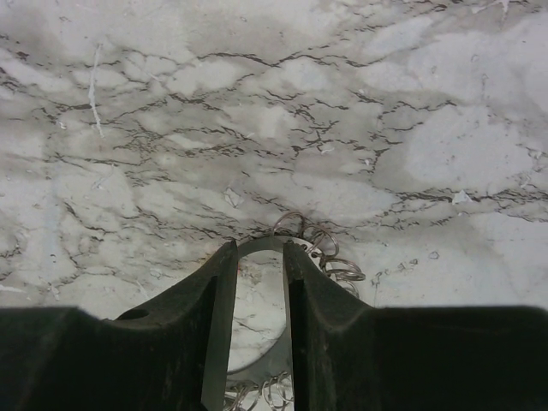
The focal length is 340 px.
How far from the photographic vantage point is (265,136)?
0.551 ft

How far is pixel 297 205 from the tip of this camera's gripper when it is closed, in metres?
0.043

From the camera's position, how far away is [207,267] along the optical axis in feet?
0.365

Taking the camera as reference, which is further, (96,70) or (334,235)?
(334,235)

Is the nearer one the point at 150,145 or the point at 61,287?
the point at 150,145

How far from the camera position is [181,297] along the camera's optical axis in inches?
3.34

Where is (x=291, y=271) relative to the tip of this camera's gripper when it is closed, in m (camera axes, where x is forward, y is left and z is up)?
(-0.040, -0.012, -0.003)

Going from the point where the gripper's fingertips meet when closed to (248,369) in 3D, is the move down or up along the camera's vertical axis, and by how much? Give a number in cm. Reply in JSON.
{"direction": "down", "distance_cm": 9.5}

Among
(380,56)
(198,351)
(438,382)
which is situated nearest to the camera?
(438,382)

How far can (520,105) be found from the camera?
0.161 metres

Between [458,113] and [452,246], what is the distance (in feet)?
0.249

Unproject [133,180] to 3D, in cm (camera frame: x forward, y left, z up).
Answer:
(17.7, 7.5, 1.4)

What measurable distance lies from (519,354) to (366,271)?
0.173 meters

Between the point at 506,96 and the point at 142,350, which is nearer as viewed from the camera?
the point at 142,350

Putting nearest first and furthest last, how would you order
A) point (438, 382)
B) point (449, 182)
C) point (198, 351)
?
point (438, 382) < point (198, 351) < point (449, 182)

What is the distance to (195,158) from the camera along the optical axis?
0.566 ft

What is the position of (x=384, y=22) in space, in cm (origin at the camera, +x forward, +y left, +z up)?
(14.7, -4.8, 8.1)

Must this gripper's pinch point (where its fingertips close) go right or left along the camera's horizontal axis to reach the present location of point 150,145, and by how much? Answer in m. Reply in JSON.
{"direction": "left", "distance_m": 0.057}

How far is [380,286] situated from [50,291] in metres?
0.204

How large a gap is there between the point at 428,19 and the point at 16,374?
0.177 m

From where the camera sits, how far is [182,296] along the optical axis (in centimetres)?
8.6

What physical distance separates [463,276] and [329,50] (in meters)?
0.152

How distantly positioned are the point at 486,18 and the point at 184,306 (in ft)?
0.557

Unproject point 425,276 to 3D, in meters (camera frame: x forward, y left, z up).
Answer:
(0.202, -0.090, -0.042)

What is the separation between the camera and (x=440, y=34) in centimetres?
14.9

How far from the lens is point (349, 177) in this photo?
0.177 m

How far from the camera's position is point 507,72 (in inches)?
6.11
